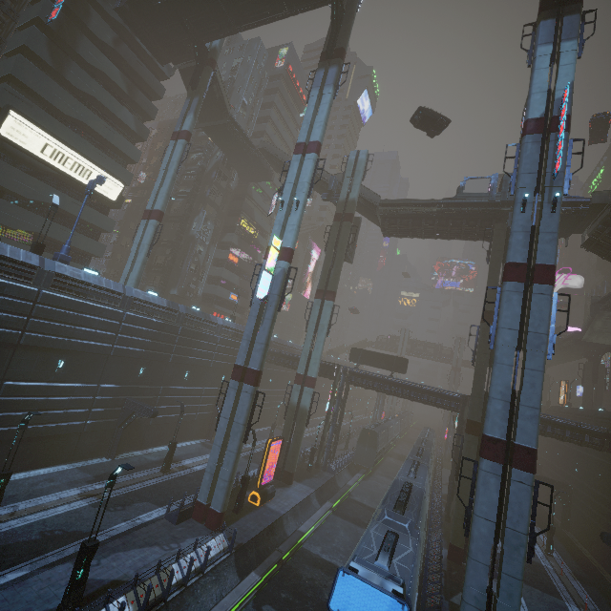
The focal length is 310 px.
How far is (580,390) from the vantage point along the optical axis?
2945 inches

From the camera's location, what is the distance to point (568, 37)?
717 inches

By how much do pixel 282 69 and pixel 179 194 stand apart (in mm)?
31098

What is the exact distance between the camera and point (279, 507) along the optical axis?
24.2 m

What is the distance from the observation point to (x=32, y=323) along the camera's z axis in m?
19.7

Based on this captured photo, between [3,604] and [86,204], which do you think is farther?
[86,204]

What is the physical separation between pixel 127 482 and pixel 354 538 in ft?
59.0

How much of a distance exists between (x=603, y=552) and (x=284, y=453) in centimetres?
3091

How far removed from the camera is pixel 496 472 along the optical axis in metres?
14.3

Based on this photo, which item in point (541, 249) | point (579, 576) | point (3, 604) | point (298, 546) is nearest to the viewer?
point (3, 604)

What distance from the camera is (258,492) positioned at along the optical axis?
2384cm

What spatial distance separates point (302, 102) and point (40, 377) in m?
64.1

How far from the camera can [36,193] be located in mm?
28078

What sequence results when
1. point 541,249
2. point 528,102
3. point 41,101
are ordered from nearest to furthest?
1. point 541,249
2. point 528,102
3. point 41,101

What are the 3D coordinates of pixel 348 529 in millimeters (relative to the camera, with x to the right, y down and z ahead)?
(3648, 18801, 25656)

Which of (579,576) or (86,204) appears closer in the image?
(579,576)

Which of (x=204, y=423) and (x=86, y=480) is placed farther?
(x=204, y=423)

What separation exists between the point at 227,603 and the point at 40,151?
122 feet

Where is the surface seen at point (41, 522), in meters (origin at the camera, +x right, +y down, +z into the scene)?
(-14.10, 11.60, 16.31)

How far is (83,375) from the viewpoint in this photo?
2308cm

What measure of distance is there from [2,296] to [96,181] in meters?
9.90

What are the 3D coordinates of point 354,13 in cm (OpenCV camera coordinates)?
(423, -2509, 2628)

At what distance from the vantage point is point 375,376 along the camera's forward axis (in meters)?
34.9
